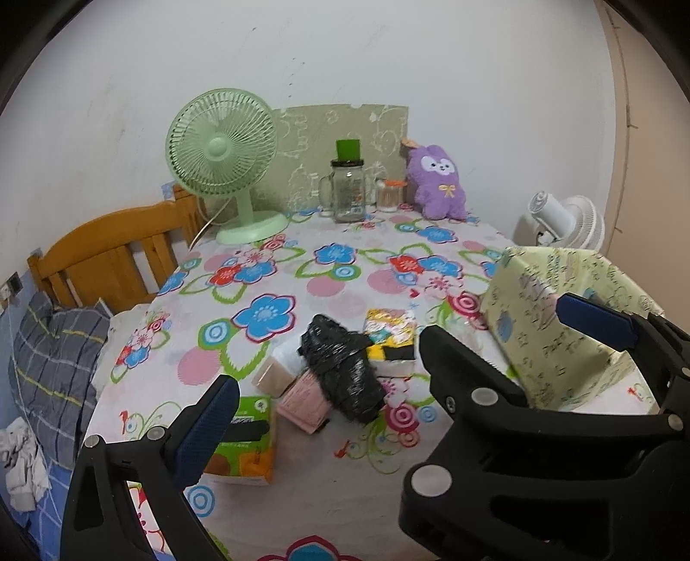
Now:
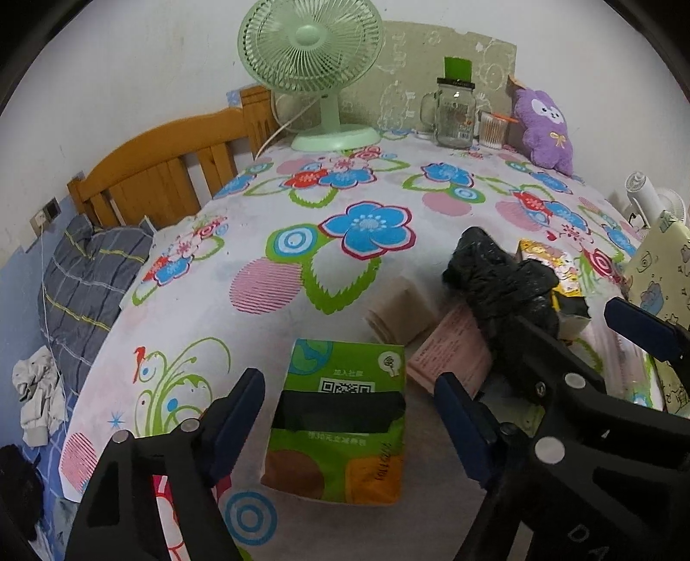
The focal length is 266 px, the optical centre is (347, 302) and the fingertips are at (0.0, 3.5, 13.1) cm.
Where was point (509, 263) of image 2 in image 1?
[332, 338]
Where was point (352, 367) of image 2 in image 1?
[242, 409]
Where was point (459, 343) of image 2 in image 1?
[309, 391]
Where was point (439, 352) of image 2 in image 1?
[297, 398]
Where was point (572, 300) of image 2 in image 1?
[400, 349]
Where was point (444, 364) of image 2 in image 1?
[299, 404]
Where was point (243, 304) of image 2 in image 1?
[186, 379]
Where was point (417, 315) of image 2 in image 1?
[281, 377]
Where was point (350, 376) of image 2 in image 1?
[241, 414]
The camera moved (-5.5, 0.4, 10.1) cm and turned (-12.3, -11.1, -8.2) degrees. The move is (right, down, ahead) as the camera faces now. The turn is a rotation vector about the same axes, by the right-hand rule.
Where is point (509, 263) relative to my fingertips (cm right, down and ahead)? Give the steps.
Match in image 1: (332, 338)
Lens distortion: too large to triangulate
Estimated depth: about 12.0 cm
Right of the camera: about 8.4 cm
Down from the camera: about -2.0 cm
Offset = (right, down, depth) - fingertips = (8.4, -2.0, 12.0) - (0.0, 3.5, 13.1) = (8.4, -5.5, -1.1) cm
Would the fingertips close on that exact spot? no
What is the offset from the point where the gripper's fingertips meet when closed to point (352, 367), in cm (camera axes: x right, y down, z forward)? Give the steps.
Match in image 1: (242, 409)
Lens distortion: too large to triangulate
Estimated depth: about 11.3 cm
Right of the camera = (x - centre x) * depth / focal length = (352 - 347) * 11.3 / 266 = 0.2 cm
Down from the camera = (y - centre y) * depth / focal length = (367 - 302) * 11.3 / 266 = 2.8 cm
Offset = (right, down, depth) - fingertips = (0.2, 2.8, 11.3) - (0.0, 3.5, 13.1) = (0.2, -0.7, -1.8) cm
Would the fingertips close on that exact spot? maybe
